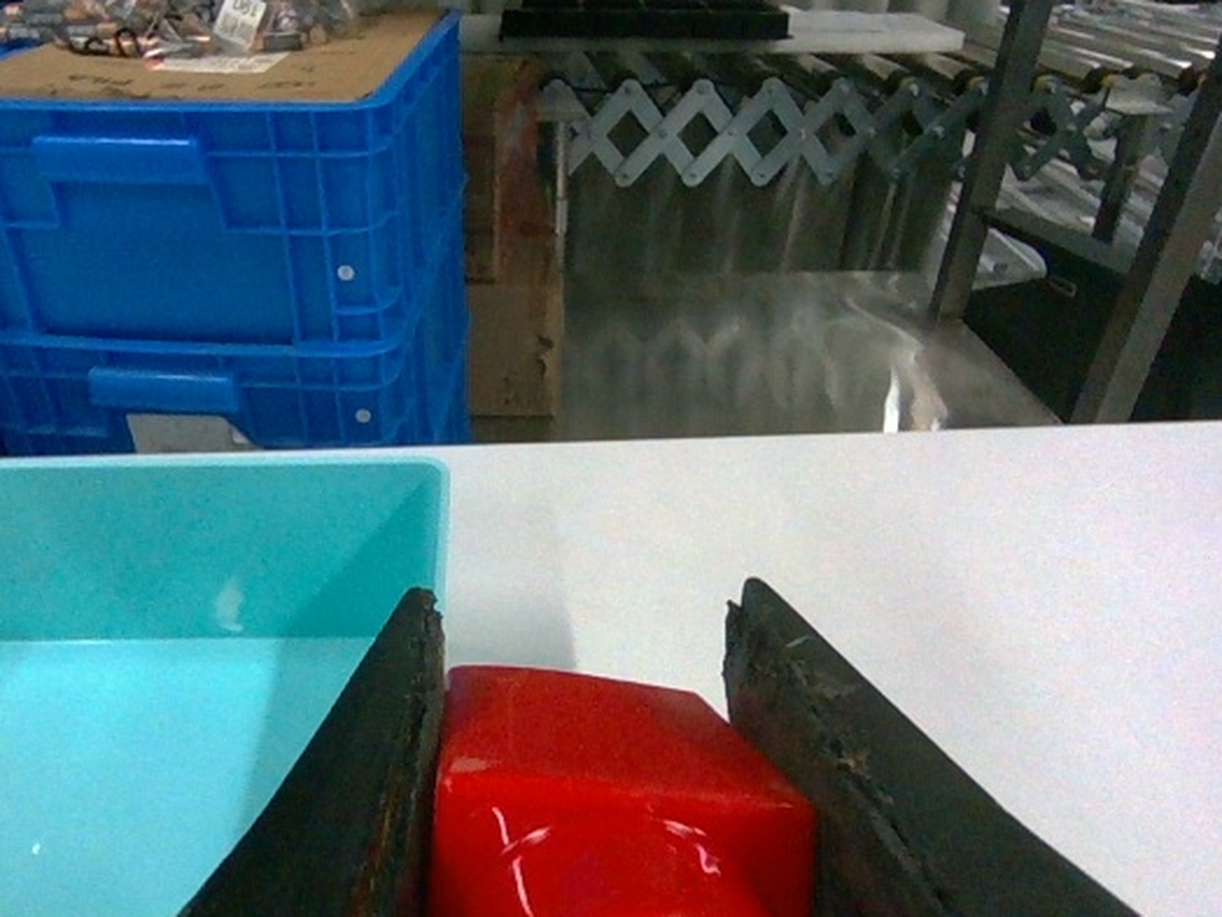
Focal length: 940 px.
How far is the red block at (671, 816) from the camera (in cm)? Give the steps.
True size ~ 3.2 cm
Edge pixels: (432, 816), (815, 816)
Size in the image = 815 - 432 = 383 px
Distance from the camera = focal length * true size / size in the image = 940 * 3.2 / 383 = 7.9 cm
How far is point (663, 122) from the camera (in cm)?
145.9
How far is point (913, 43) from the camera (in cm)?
159.2
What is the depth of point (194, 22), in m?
0.744
